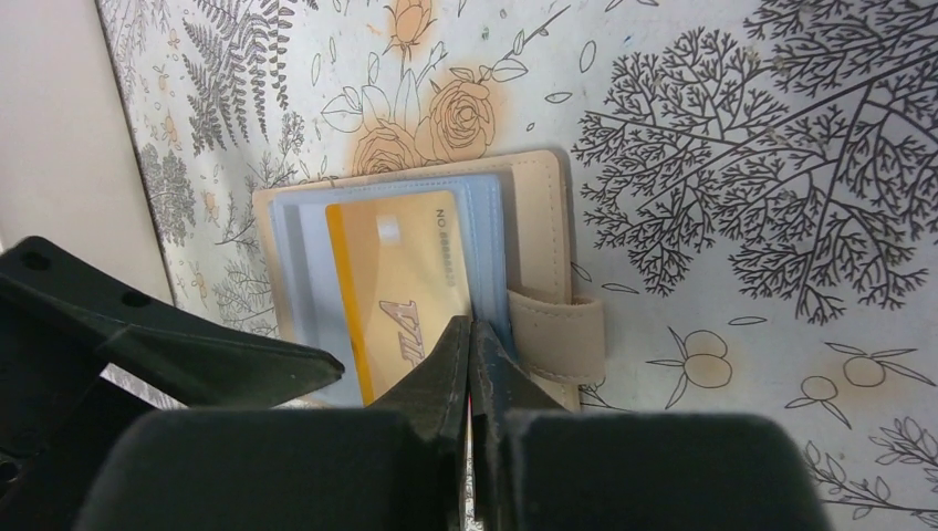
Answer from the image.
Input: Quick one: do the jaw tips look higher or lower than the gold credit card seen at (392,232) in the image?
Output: The jaw tips are lower in the image.
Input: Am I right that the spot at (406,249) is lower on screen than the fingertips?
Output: No.
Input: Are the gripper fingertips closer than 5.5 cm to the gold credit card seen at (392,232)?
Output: Yes.
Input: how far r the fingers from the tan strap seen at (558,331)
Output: My estimate: 3.0 cm.
